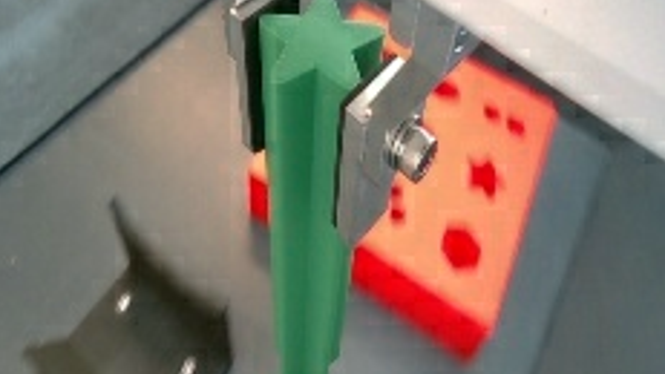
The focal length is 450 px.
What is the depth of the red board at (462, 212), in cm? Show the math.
Real span ≈ 23.6 cm
Endpoints: (410, 322), (523, 86)
Span in the image = √((523 − 410)² + (322 − 86)²) = 262 px
Distance from the camera = focal length × real span ÷ span in the image = 450 × 23.6 ÷ 262 = 40.5 cm
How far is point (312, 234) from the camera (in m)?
0.16
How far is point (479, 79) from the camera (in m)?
0.47
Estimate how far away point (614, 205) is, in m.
0.45
